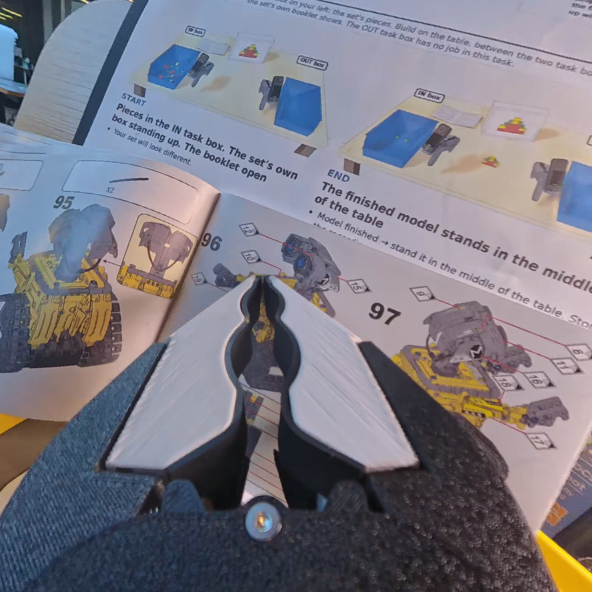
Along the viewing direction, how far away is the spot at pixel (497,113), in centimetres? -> 15.4 cm
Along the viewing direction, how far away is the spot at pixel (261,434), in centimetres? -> 14.5 cm
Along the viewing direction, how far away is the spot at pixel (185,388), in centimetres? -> 7.7 cm
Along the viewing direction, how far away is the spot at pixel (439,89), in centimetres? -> 16.0 cm
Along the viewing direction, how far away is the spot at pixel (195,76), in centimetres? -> 18.1 cm
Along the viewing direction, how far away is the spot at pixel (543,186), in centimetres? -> 14.6 cm
